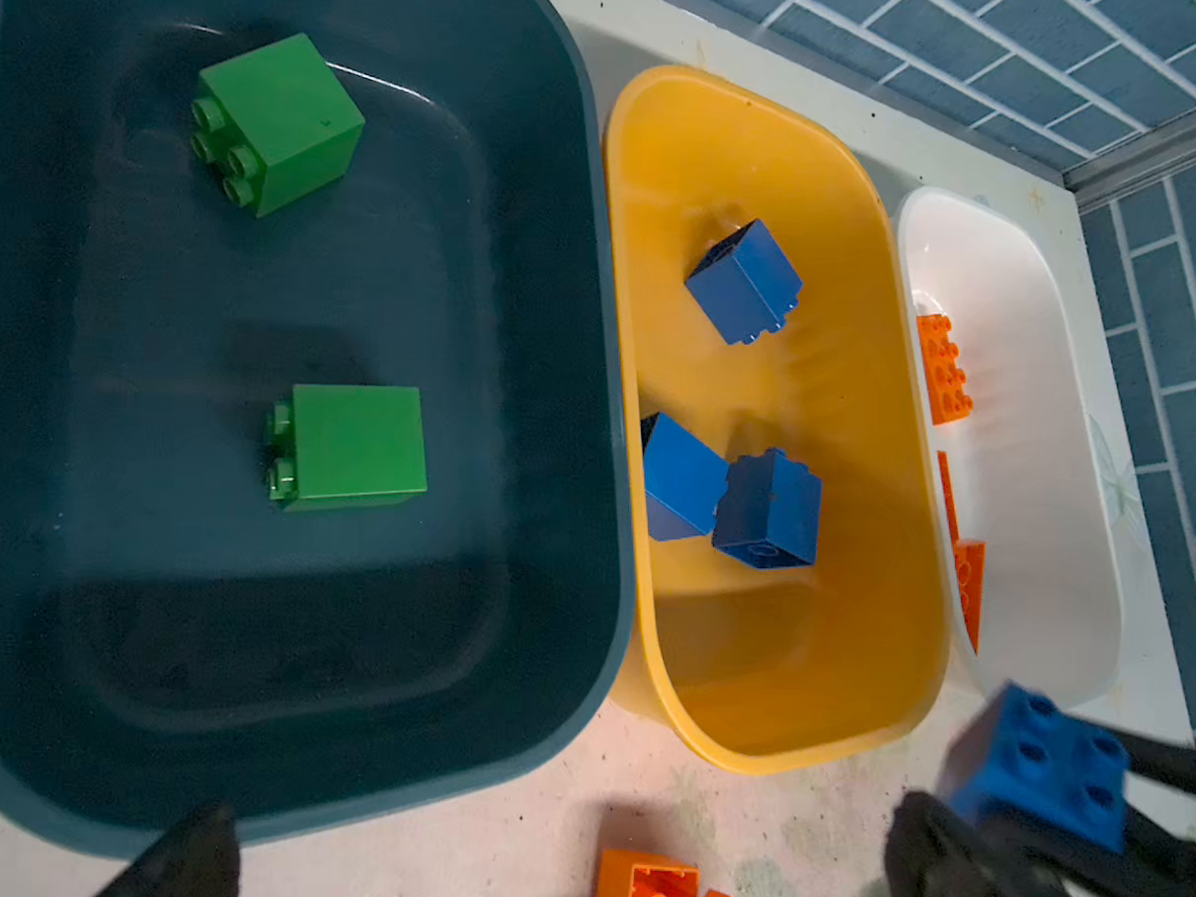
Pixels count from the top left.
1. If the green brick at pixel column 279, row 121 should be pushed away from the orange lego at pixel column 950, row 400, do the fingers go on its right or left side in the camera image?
right
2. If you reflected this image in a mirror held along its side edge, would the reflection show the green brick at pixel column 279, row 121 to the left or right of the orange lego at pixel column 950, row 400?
right
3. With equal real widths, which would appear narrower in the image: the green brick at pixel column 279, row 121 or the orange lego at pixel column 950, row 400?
the orange lego
